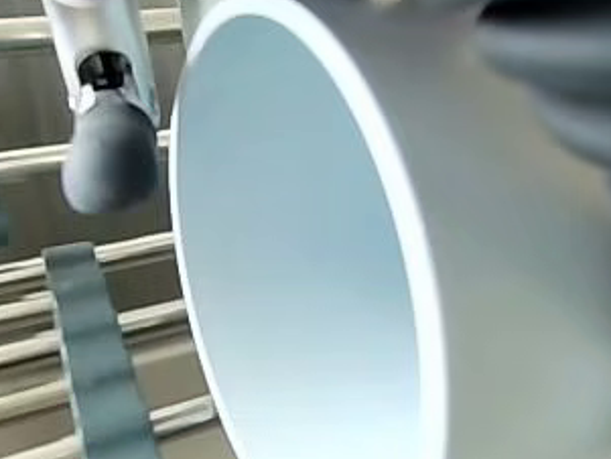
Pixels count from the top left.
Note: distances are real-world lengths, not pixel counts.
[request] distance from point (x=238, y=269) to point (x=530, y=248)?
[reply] The distance of point (x=238, y=269) from point (x=530, y=248) is about 7.8 centimeters.
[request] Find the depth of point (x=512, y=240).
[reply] Point (x=512, y=240) sits 7.4 centimeters from the camera.
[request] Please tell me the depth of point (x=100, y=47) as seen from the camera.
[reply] The z-distance from the camera to point (x=100, y=47) is 12.9 centimeters.
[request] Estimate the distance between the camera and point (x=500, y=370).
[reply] The camera depth at point (x=500, y=370) is 7.3 centimeters.
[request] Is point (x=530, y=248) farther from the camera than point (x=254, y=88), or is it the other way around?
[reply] Comparing point (x=530, y=248) with point (x=254, y=88), the object at greater depth is point (x=254, y=88).
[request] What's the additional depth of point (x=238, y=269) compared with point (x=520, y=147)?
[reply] Seen from the camera, point (x=238, y=269) lies further off than point (x=520, y=147) by about 6.4 centimeters.
